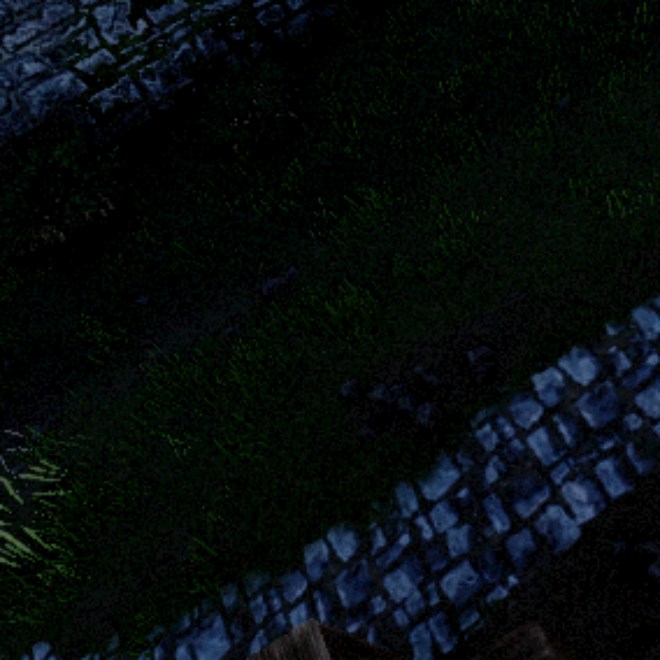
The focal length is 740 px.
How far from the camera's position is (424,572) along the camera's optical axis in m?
6.61

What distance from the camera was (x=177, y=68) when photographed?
50.3 ft

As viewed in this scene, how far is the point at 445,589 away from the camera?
252 inches

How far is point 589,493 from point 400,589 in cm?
191

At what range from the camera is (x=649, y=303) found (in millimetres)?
6482

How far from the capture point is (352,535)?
724cm

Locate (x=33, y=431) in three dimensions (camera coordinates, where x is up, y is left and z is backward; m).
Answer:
(-1.36, 3.77, -10.99)

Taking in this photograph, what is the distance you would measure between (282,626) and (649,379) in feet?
13.6

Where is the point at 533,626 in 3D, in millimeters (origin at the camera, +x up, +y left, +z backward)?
(-948, -659, -2283)

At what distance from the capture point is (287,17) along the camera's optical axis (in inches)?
599

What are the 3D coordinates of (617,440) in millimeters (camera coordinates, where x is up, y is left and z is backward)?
(-965, -2512, -6080)

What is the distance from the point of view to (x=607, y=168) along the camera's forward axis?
948 cm

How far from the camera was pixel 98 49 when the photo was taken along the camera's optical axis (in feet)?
48.2

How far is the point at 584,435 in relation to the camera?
6.27m
